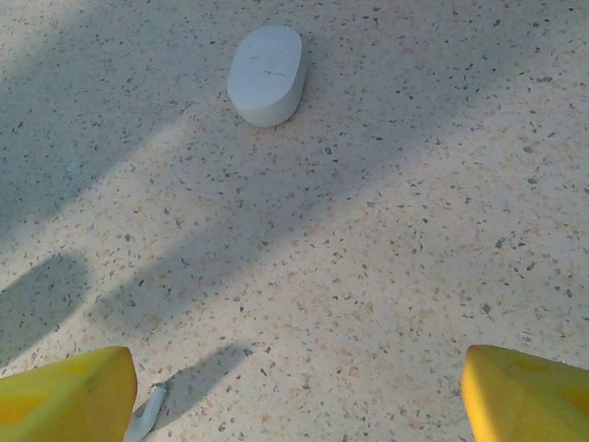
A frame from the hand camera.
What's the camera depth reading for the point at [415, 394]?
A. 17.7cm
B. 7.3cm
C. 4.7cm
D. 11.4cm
A.
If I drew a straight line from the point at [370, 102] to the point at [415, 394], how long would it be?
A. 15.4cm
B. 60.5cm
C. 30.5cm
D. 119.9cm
A.
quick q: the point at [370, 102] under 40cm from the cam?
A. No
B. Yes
B.
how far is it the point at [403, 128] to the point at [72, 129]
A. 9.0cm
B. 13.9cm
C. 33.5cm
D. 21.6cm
D.
